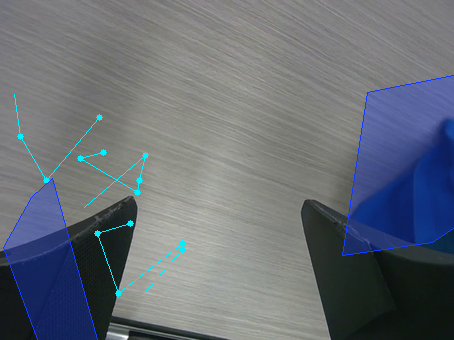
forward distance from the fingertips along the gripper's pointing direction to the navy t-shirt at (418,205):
14.4cm.
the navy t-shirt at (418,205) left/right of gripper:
Right.
